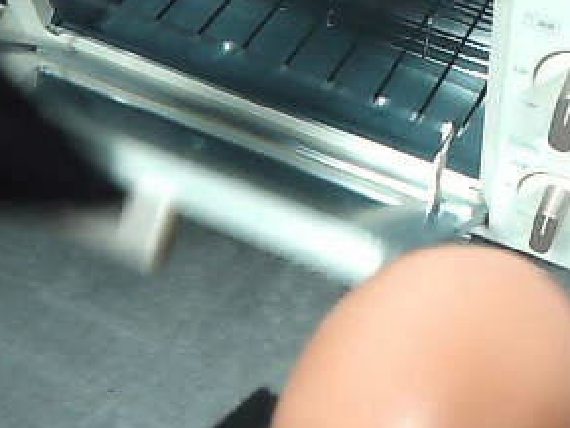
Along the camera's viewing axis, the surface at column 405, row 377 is 0.088 m out.
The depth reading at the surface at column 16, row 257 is 0.495 m.
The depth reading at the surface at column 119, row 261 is 0.485 m.
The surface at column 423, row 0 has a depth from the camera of 0.538 m.
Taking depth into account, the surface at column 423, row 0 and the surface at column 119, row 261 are 0.235 m apart.
